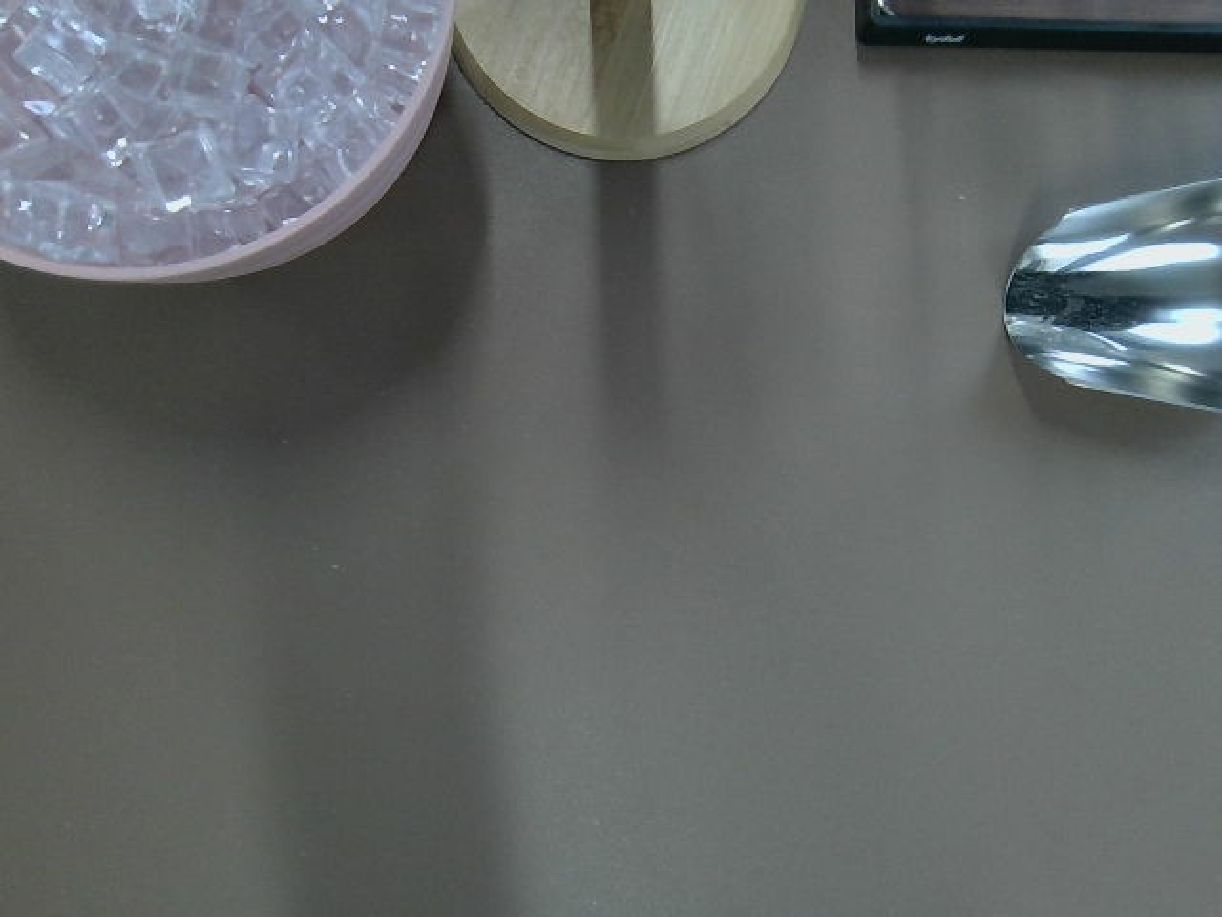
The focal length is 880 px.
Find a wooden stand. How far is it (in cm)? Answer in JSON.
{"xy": [600, 77], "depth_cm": 35.8}
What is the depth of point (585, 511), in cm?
36.4
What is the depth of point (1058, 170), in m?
0.374
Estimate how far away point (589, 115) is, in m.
0.357
